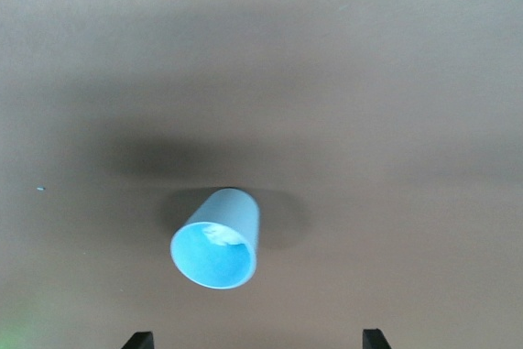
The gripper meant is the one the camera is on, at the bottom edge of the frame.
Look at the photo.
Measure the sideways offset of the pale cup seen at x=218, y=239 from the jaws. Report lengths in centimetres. Left 5.4 centimetres
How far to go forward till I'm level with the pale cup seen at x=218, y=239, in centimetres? 20.3 centimetres
